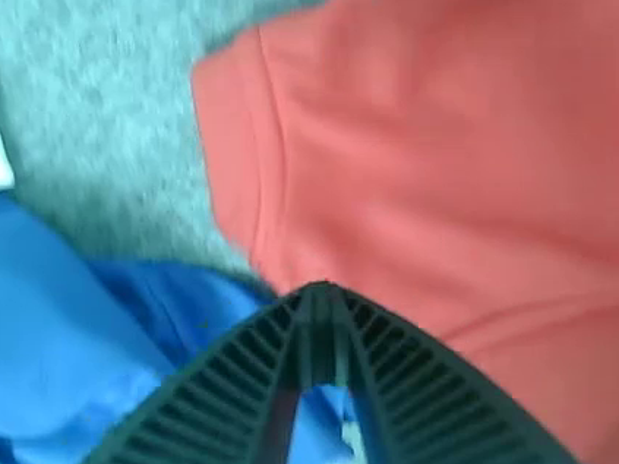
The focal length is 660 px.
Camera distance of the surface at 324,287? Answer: 131 mm
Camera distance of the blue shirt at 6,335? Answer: 201 mm
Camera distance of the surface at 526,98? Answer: 214 mm
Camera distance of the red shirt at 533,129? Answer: 216 mm
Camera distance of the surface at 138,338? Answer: 212 mm
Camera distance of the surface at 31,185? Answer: 246 mm
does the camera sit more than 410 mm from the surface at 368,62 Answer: no
